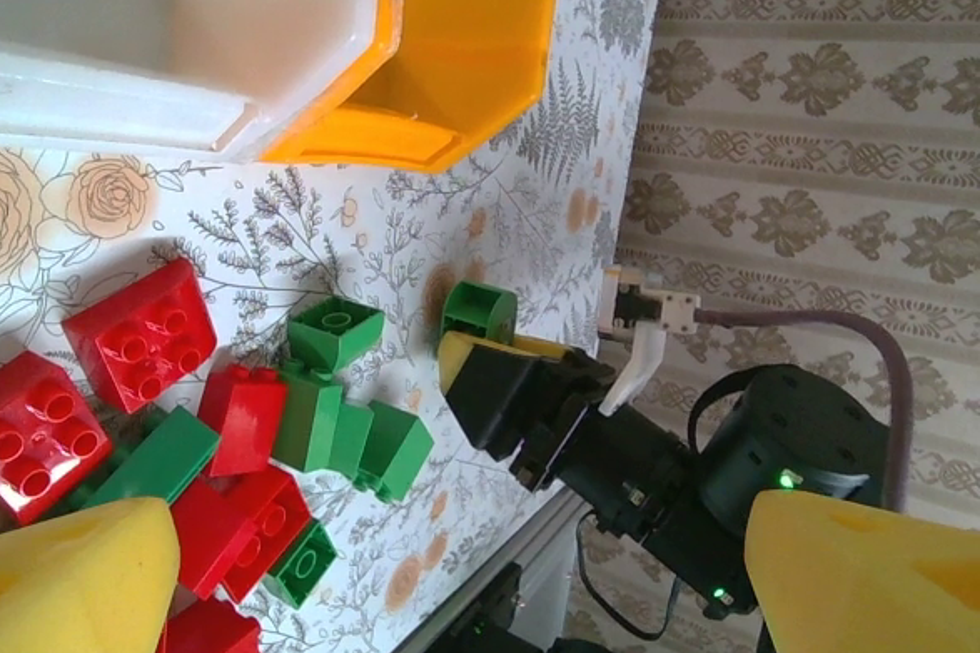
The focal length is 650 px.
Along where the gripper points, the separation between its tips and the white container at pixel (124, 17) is 147 millimetres.
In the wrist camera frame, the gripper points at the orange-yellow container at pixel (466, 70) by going up.
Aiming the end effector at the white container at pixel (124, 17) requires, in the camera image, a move up.
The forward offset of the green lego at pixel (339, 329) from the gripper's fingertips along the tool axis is 183 millimetres.
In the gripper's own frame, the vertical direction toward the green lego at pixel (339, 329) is down.
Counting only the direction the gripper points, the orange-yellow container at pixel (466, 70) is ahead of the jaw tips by 237 millimetres.
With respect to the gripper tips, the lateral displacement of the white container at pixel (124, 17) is 104 millimetres left.
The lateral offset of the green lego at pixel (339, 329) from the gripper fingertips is 52 millimetres left.
